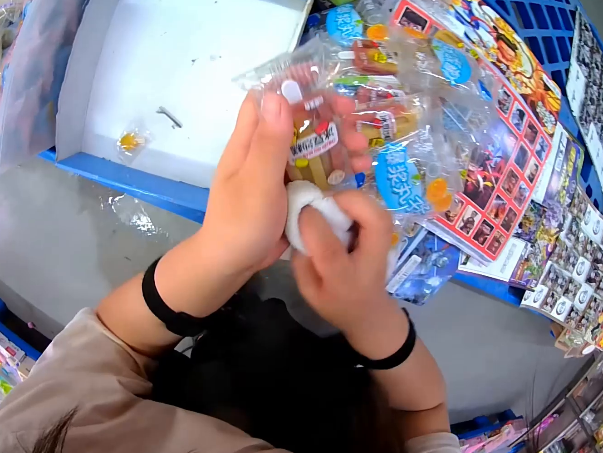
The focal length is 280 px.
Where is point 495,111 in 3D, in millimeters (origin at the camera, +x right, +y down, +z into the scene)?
(260, -146, 278)

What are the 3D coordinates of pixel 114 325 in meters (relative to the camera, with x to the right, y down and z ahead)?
(-0.171, 0.095, 0.205)

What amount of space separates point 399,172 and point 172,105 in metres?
0.27

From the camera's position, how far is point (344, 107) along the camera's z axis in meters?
0.15

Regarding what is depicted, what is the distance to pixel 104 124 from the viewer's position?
0.28 m

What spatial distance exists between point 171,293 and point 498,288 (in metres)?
0.59

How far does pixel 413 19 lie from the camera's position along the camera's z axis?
0.24 m

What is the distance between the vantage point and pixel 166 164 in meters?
0.32

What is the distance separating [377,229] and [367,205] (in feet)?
0.05

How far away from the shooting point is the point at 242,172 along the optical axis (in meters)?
0.14

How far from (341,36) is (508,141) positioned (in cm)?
26.8

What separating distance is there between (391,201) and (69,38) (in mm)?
411

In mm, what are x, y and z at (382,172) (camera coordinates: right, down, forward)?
(67, -43, 220)

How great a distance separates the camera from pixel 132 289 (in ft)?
0.67

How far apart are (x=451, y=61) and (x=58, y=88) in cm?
42.2

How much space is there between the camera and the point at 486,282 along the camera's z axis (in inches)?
17.89

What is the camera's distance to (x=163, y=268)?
192 mm

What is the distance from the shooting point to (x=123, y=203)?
0.47m
